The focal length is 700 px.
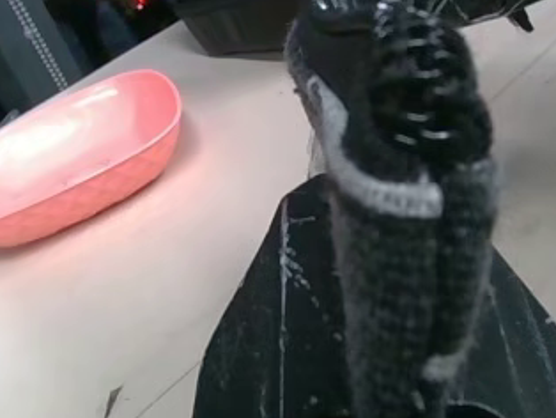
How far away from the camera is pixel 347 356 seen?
6.2 cm

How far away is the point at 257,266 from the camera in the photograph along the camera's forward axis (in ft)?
0.247

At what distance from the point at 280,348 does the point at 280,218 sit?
19 millimetres

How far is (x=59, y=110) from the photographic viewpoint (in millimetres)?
465

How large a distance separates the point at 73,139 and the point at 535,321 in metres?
0.420

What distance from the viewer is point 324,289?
6.9cm

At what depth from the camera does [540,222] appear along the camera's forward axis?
24.4 centimetres

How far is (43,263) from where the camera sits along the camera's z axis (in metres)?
0.373

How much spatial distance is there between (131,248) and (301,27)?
0.281 m

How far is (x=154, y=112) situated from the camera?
43.6 cm

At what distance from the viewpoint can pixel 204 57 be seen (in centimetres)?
56.2

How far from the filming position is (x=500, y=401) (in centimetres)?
6.1

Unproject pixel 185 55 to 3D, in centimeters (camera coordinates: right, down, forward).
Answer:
(-7.8, -13.0, 58.8)

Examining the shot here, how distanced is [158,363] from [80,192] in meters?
0.141

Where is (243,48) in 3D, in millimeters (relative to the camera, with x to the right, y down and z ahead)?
(-25, -116, 503)

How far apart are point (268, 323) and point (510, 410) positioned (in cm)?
2.3

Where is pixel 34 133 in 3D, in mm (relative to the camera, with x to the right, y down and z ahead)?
(-159, -50, 459)
